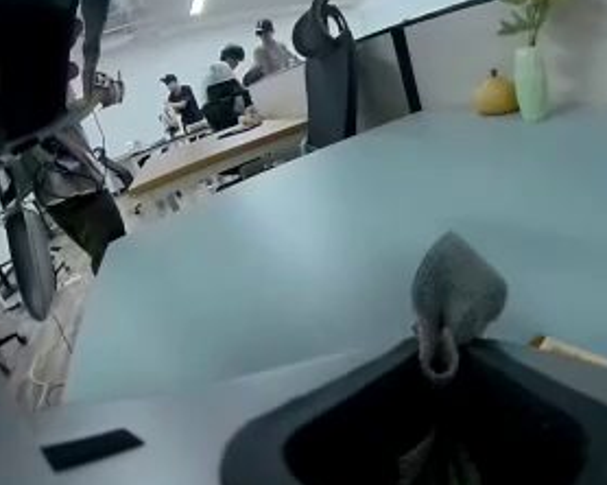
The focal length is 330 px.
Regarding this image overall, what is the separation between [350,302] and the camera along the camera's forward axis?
24.7cm

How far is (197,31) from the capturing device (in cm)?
488.2

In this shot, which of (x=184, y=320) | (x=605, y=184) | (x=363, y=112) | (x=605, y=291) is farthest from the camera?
(x=363, y=112)

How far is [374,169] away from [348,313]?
303 millimetres

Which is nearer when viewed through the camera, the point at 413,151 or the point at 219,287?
the point at 219,287

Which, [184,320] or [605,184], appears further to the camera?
[184,320]

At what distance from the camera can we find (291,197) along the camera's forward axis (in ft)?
1.675

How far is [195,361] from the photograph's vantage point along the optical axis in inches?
10.35

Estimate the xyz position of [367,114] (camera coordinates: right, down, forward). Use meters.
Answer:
(0.201, -0.439, 1.079)

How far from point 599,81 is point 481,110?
9.41 inches

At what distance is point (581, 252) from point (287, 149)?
127.9 centimetres

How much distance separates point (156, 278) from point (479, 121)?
1.867 ft

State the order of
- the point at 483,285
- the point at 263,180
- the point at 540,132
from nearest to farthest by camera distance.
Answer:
the point at 483,285, the point at 540,132, the point at 263,180

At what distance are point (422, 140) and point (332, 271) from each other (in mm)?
360

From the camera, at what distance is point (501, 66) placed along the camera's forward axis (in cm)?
52.3

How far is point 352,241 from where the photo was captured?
0.326 m

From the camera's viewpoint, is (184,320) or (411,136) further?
(411,136)

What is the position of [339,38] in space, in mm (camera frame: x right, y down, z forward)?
(60, -546, 801)

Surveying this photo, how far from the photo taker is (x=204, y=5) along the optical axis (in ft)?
14.955

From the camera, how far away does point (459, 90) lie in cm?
66.9

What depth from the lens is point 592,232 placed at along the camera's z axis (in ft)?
0.578

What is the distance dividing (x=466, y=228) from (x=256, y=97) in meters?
2.014

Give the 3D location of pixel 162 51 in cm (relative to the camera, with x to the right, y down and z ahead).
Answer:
(-239.9, -274.9, 487.3)
